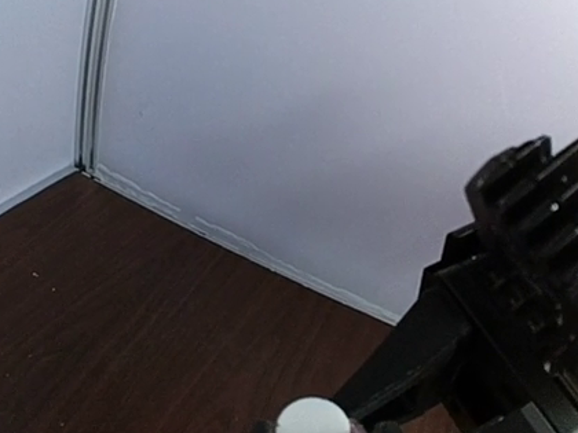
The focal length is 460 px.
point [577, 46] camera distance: 0.44 metres
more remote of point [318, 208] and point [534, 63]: Point [318, 208]
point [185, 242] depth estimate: 0.66 metres
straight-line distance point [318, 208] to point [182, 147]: 0.23 metres
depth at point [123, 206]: 0.69 metres
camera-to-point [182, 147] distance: 0.70 metres
